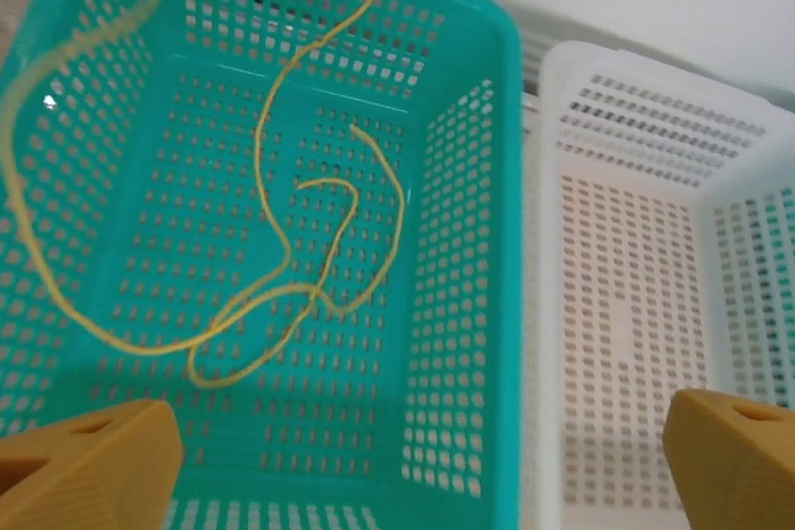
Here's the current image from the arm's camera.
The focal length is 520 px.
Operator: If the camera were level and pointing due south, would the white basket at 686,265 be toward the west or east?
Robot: west
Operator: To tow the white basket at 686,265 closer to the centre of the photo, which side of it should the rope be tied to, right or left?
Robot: left
